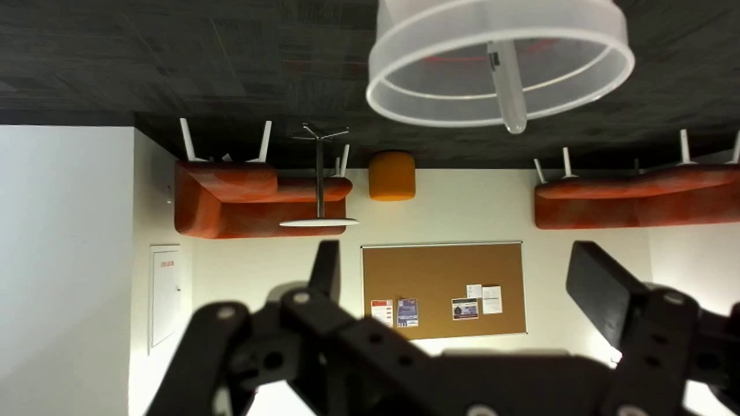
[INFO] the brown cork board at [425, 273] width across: 0.99 meters.
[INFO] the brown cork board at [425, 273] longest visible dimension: 1.78 meters.
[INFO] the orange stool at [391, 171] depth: 4.21 meters.
